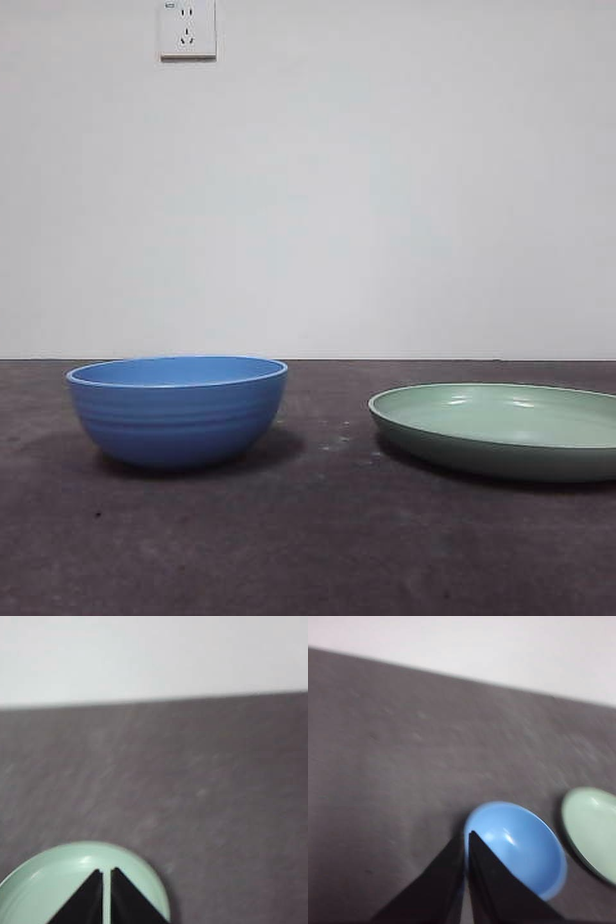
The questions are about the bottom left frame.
[request] Can you tell me the distance from the gripper's fingers to the green plate at 39,908? I need it in cm. Use a full sentence.
[reply] The gap between the jaw tips and the green plate at 39,908 is about 32.7 cm.
